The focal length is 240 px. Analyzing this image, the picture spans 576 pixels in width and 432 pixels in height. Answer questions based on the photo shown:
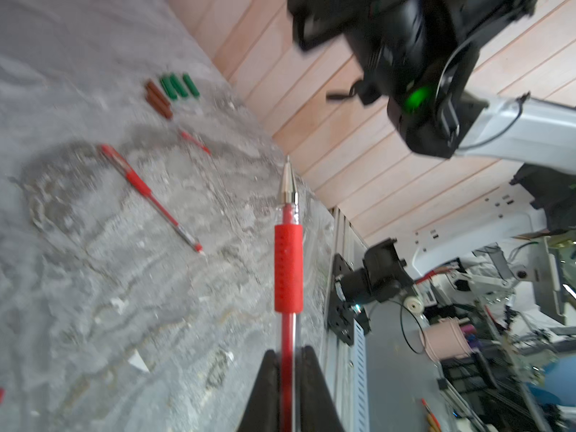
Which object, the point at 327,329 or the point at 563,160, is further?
the point at 327,329

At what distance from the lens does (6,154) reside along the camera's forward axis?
0.204 meters

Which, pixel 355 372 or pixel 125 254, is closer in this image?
pixel 125 254

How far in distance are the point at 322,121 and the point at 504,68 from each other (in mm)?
413

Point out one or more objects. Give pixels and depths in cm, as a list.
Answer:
- red pen (288, 269): 8.6 cm
- thin red cap (194, 141): 39.6 cm

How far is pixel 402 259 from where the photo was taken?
41.3 cm

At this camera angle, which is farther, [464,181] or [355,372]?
[464,181]

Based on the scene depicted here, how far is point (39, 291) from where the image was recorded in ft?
0.584

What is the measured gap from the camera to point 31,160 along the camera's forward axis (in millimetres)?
215

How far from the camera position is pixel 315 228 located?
57.9 centimetres

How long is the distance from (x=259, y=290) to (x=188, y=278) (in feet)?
0.349

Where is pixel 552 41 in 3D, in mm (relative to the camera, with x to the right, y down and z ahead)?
(550, -339, 514)

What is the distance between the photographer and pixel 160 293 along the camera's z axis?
242 mm

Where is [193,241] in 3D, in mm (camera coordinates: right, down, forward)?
(-116, 29, 297)

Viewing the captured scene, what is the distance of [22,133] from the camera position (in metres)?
0.221

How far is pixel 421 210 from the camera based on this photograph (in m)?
0.737

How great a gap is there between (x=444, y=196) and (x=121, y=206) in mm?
776

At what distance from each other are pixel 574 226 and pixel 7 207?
60.0cm
